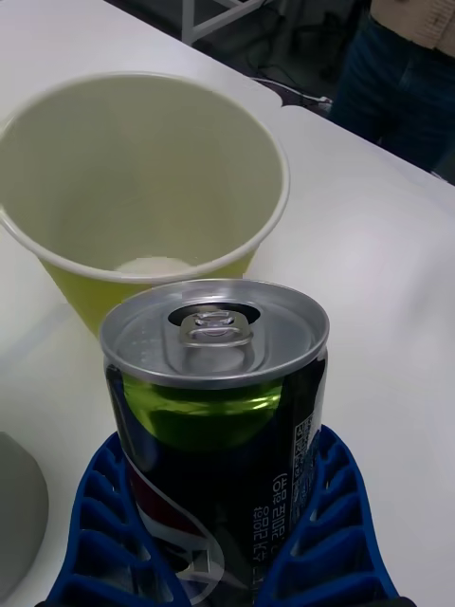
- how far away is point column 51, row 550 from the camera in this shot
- Looks like 32.9 centimetres.
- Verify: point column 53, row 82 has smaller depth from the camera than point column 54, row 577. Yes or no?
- no
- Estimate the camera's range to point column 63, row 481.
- Roughly 35.7 centimetres from the viewpoint.
